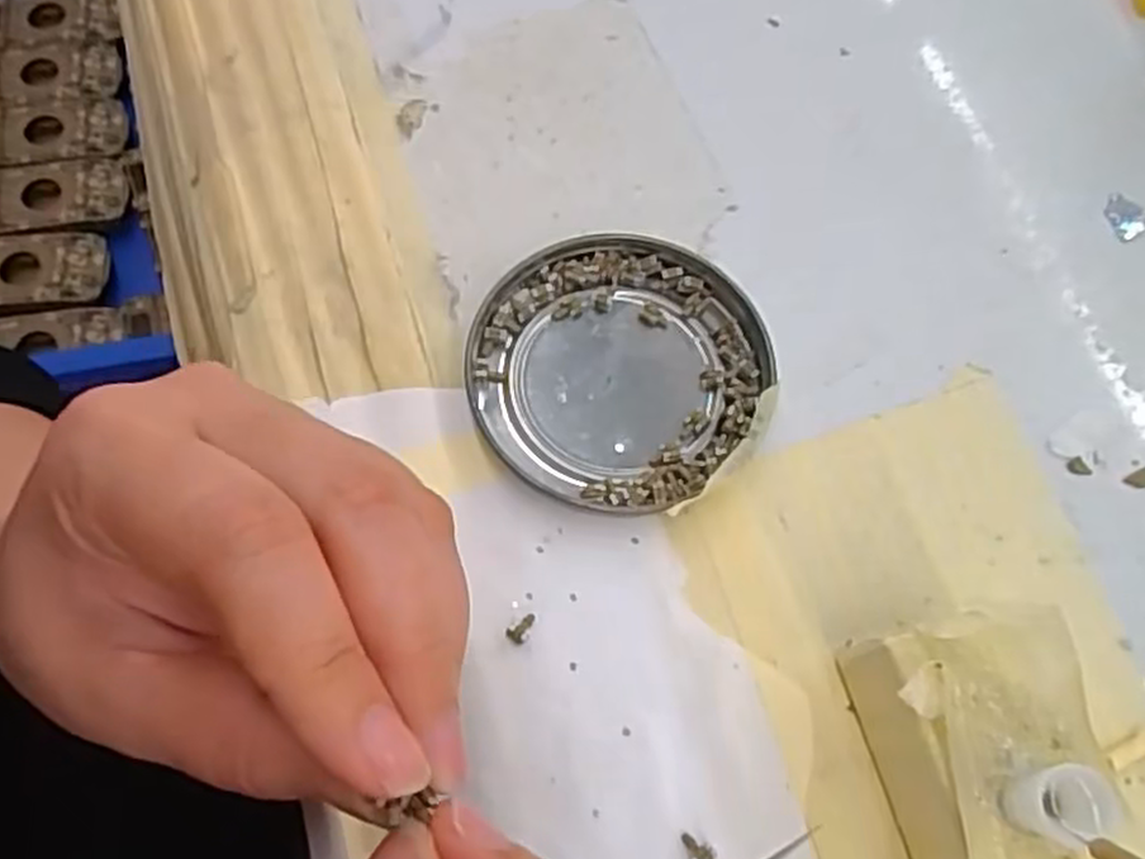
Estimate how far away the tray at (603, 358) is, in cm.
24.8
